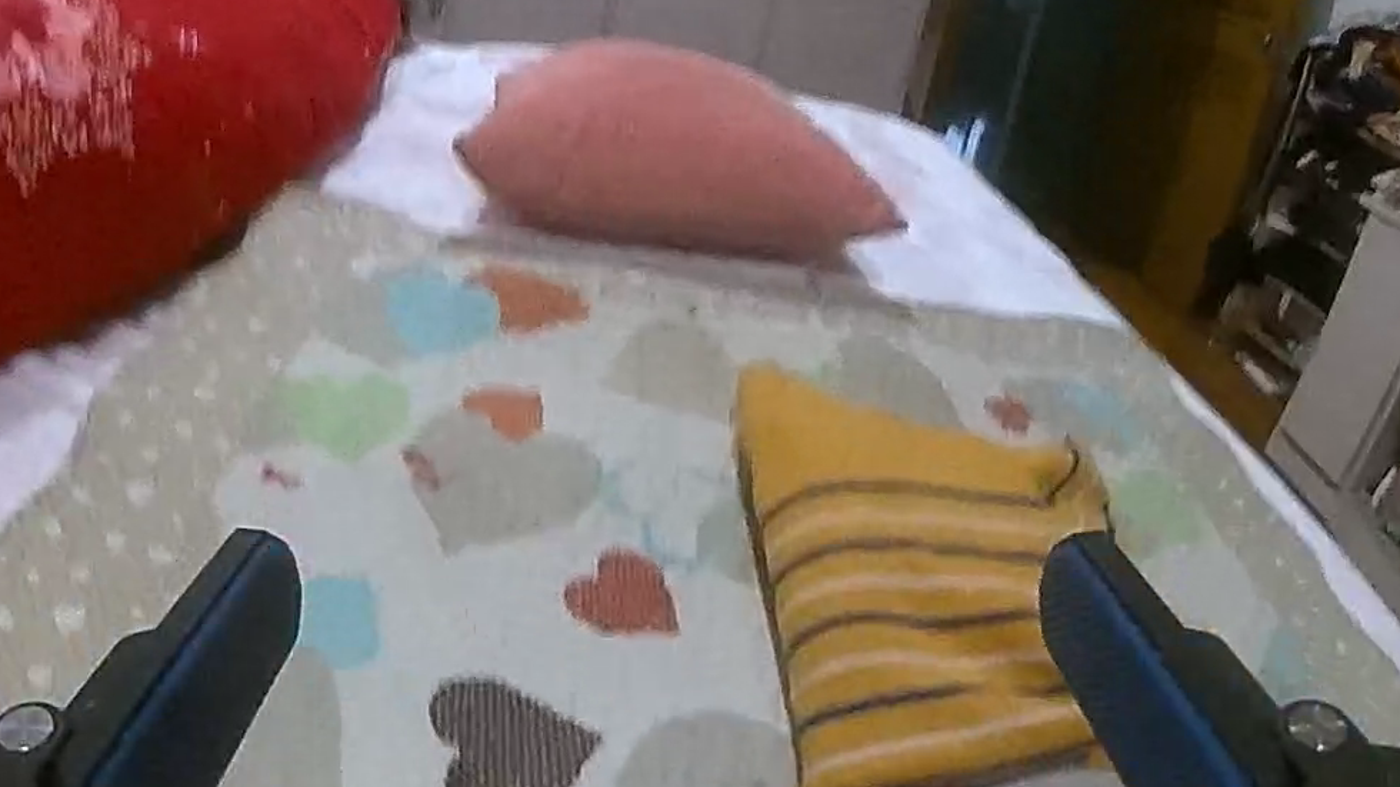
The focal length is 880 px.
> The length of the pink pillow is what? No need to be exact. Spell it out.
three hundred fifty millimetres
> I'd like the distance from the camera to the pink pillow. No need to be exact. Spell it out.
seven hundred sixty-eight millimetres
